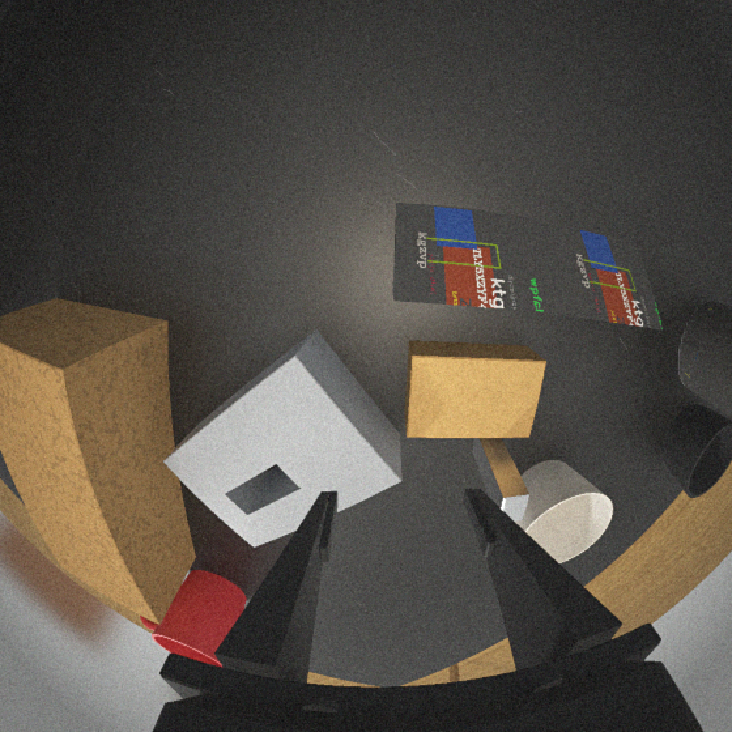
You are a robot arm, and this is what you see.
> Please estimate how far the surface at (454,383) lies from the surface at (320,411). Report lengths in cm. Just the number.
6.6
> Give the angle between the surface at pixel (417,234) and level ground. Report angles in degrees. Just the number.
37
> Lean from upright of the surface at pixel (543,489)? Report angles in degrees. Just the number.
12
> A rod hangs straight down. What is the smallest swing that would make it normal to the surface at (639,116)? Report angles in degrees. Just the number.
0
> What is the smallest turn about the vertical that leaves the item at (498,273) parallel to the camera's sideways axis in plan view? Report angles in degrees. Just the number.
2
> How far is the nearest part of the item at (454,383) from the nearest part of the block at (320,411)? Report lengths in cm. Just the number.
1.1
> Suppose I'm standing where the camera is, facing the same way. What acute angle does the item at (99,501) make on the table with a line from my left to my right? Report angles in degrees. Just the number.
79
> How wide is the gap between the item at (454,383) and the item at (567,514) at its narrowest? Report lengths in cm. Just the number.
4.3
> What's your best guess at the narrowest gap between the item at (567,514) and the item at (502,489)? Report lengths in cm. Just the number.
2.6
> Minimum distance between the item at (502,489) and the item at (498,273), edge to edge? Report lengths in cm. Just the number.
8.1
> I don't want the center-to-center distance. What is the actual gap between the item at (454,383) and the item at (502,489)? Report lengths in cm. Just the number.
0.9
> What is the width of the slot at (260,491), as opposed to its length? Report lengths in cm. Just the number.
2.0
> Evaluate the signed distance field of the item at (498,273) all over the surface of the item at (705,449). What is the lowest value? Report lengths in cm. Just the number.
11.6
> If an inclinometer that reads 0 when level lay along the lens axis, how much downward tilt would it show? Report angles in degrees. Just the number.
70
